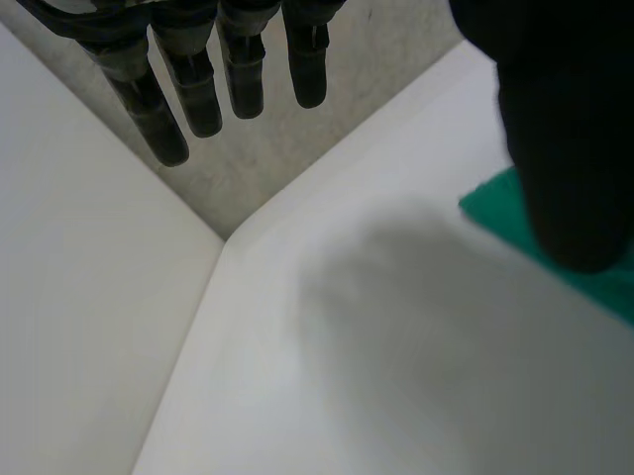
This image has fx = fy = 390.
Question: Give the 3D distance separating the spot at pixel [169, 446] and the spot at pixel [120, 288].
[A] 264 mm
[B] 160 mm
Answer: [B] 160 mm

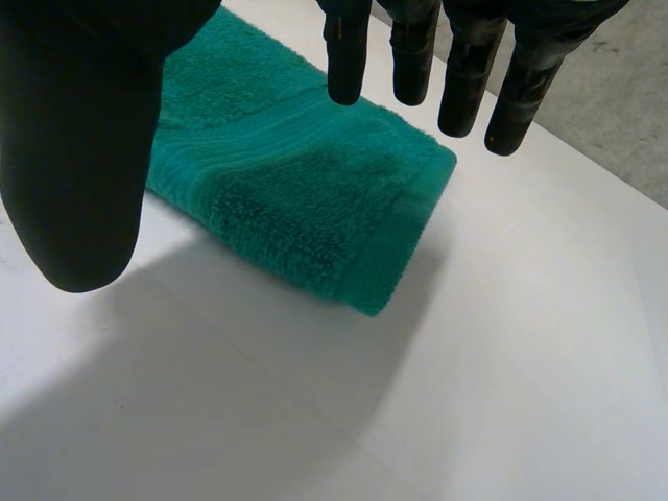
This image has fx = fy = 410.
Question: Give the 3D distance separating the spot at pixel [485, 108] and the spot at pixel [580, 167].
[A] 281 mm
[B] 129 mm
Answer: [B] 129 mm

